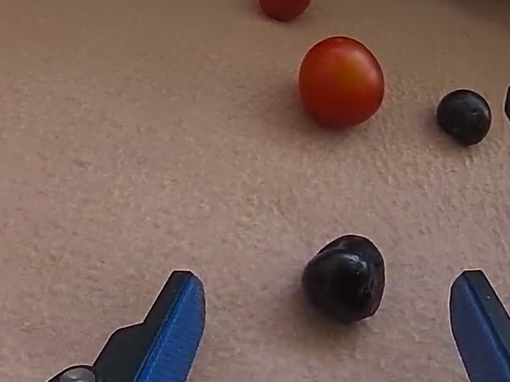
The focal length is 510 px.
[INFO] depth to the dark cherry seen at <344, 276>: 133 millimeters
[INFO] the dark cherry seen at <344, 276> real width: 24 millimeters
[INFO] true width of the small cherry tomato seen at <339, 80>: 31 millimeters
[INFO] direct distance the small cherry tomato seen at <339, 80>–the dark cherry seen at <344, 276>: 73 millimeters
